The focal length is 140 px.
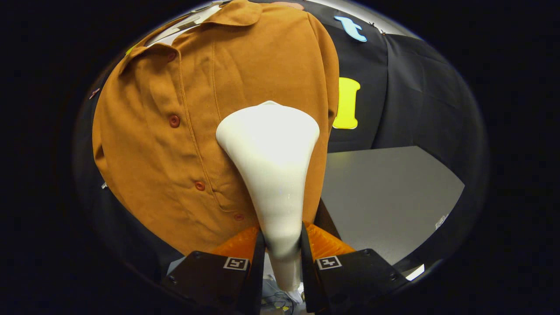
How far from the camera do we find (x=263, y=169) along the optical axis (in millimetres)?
116

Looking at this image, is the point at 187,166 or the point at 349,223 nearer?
the point at 187,166

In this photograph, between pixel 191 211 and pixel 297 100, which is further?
pixel 191 211

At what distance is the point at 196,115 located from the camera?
0.404 ft

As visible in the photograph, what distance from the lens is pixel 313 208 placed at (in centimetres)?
21.3

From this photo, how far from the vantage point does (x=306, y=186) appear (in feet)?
0.624

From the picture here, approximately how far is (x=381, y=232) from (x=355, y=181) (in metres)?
0.123

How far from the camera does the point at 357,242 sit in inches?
5.45

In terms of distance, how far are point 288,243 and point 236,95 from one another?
0.170 metres

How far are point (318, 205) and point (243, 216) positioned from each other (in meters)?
0.121

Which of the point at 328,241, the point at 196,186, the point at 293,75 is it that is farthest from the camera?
the point at 196,186

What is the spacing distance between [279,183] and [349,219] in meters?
0.135

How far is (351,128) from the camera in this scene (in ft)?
2.399

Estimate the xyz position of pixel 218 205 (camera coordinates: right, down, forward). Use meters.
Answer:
(-0.089, 0.067, 0.178)

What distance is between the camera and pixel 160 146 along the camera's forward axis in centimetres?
12.5

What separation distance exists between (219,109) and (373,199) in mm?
265

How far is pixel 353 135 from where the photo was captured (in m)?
0.769

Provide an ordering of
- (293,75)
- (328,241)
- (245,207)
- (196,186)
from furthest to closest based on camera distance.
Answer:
1. (245,207)
2. (196,186)
3. (293,75)
4. (328,241)

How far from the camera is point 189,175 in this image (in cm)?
15.1

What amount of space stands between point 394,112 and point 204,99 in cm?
99.4

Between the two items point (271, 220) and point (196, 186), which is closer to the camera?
point (271, 220)

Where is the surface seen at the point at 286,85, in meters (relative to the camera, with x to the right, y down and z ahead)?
(0.004, -0.094, 0.131)

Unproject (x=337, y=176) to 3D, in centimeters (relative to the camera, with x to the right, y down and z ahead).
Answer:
(10.4, 2.8, 25.7)
